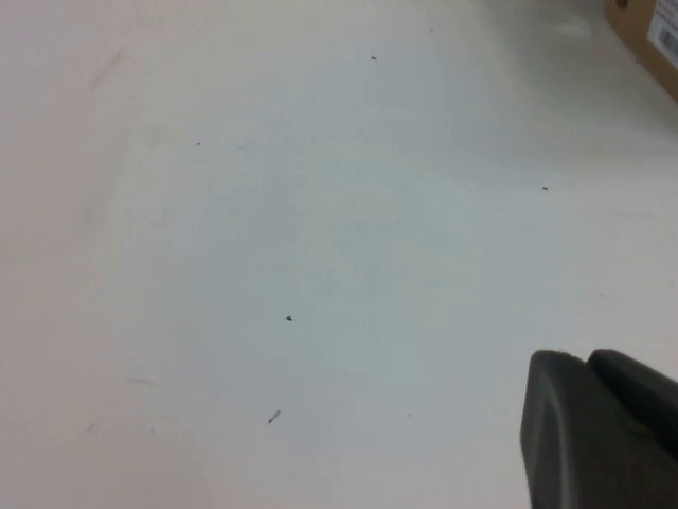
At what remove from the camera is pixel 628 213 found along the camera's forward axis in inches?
13.25

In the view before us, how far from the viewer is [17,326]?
0.280m

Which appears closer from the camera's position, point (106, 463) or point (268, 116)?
point (106, 463)

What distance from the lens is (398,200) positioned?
13.58 inches

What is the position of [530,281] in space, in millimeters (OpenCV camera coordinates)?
(90, 6, 300)

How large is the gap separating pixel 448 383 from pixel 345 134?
7.50 inches

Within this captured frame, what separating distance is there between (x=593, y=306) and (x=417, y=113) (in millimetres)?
180

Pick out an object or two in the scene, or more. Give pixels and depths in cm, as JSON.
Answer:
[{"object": "box", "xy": [646, 32], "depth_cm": 47.6}]

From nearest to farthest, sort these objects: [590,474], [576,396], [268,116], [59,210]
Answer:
[590,474], [576,396], [59,210], [268,116]

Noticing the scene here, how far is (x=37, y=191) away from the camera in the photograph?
0.348 meters

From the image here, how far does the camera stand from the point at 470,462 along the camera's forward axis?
0.763ft

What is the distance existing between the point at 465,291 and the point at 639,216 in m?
0.111

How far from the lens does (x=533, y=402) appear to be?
0.357 ft

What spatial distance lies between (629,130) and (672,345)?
0.568 feet

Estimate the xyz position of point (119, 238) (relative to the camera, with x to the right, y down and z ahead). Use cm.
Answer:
(-10.8, -1.5, 32.2)

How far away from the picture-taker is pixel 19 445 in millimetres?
238

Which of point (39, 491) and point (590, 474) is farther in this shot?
point (39, 491)

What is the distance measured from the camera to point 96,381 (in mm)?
259
